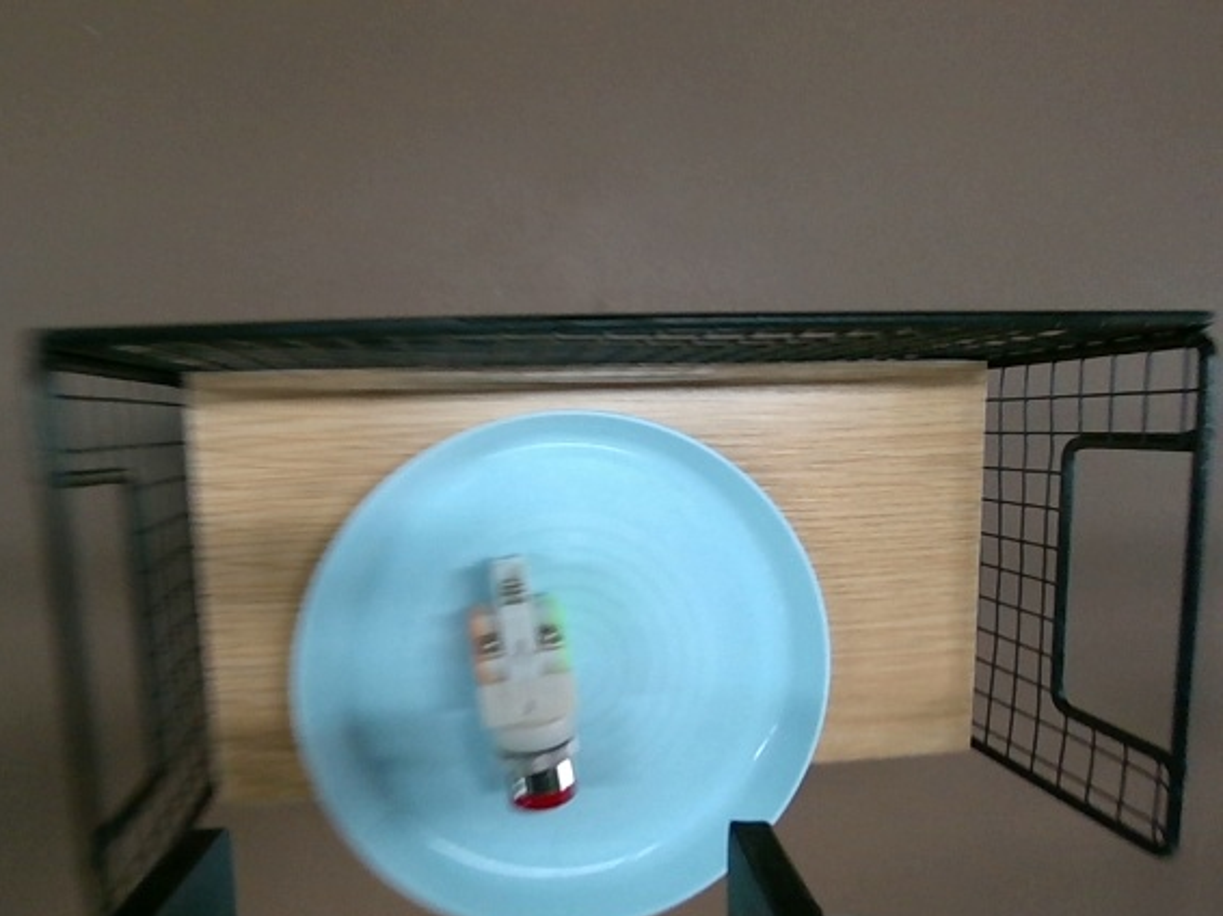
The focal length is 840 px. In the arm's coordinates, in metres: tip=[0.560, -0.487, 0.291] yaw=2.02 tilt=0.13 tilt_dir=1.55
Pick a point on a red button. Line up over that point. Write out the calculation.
Red button: at (530, 701)
Where the gripper would land: (466, 656)
Offset right in the picture ≈ 0.019 m
Offset up in the picture ≈ -0.008 m
Picture right, in the arm's axes = (cos(yaw), sin(yaw)) = (cos(2.02), sin(2.02)) = (-0.434, 0.901)
Picture up, in the arm's axes = (-sin(yaw), cos(yaw)) = (-0.901, -0.434)
Move = offset right × picture right + offset up × picture up = 0.019 × (-0.434, 0.901) + (-0.008) × (-0.901, -0.434) = (-0.001, 0.021) m
Goal = tip + move = (0.560, -0.487) + (-0.001, 0.021) = (0.559, -0.466) m
Length of the move = √((-0.001)² + 0.021²) = 0.021 m
Lined up before moving (within 0.02 m)? 0.021 ≥ 0.02, so no
